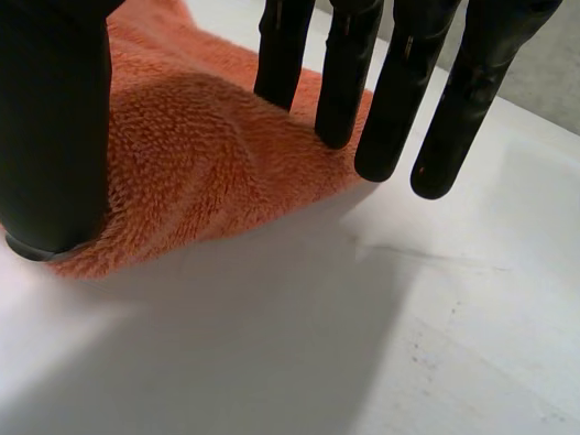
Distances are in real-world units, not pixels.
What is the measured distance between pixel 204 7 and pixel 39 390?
16.01 inches

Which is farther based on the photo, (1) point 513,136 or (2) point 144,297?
(1) point 513,136

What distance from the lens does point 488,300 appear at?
7.38 inches

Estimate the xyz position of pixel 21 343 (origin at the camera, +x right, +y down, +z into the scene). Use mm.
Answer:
(-66, 31, 104)

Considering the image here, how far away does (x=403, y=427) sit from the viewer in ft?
0.404

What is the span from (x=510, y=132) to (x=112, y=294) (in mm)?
432

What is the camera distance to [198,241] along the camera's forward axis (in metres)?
0.151

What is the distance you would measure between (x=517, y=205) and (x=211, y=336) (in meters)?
0.238

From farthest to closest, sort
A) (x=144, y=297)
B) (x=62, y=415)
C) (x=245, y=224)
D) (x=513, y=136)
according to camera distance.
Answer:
1. (x=513, y=136)
2. (x=245, y=224)
3. (x=144, y=297)
4. (x=62, y=415)

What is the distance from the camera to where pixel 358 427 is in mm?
118

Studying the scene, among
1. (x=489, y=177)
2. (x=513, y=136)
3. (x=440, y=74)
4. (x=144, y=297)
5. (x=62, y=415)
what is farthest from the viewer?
(x=440, y=74)

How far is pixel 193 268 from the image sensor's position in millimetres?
142

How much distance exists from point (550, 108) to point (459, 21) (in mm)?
170

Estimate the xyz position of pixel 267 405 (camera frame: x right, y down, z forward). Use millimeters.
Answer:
(-6, 50, 114)

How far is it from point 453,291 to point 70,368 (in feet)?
0.482

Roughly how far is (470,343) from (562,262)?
11.7 centimetres

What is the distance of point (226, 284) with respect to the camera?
14.2 centimetres

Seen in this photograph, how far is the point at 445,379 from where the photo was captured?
0.470ft

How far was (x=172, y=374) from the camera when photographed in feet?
0.365

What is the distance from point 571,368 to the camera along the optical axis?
170mm

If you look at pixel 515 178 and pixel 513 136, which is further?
pixel 513 136

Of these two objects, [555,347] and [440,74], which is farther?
[440,74]

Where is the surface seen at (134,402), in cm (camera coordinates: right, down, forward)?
(-3.7, 4.5, 10.3)
